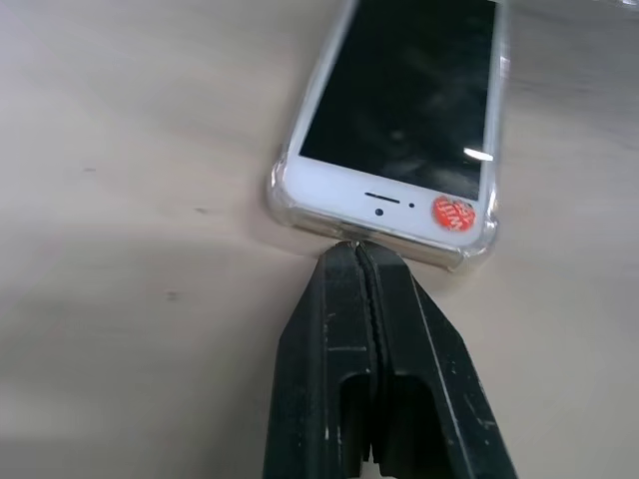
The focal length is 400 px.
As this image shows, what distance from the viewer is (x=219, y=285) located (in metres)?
0.09

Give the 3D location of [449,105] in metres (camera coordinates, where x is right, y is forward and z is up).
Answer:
(0.039, 0.117, 0.040)

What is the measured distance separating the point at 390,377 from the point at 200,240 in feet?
0.20

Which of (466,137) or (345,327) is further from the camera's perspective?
(466,137)

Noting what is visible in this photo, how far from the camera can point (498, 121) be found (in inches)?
4.60

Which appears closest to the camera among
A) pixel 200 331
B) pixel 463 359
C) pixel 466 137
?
pixel 463 359

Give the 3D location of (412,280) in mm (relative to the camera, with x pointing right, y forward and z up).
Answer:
(18, 75, -8)

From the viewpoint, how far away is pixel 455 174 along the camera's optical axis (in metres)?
0.11

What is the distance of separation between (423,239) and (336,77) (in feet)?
0.19

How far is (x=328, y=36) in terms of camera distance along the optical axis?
128 mm

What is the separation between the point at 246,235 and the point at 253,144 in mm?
29

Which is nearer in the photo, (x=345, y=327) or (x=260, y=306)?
(x=345, y=327)

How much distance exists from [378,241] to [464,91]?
0.190 ft

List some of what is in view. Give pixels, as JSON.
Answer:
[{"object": "clear plastic phone case", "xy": [283, 205]}]

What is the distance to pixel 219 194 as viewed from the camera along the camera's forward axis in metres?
0.11

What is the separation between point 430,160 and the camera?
0.11 metres

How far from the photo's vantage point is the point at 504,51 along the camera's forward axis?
0.13m

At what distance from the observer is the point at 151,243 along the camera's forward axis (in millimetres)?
98
